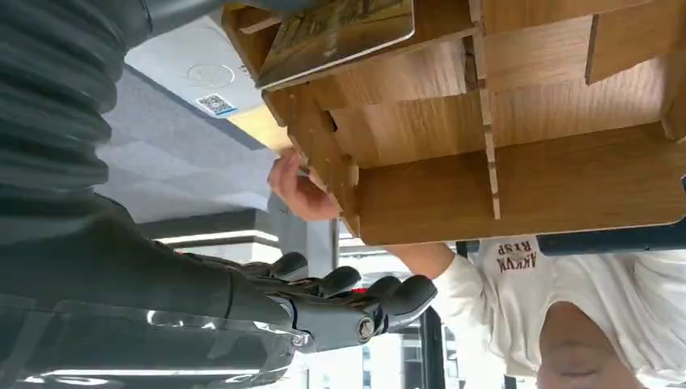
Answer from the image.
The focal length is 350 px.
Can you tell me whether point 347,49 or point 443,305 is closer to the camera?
point 347,49
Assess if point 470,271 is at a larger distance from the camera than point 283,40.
yes
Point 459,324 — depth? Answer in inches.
30.4 in
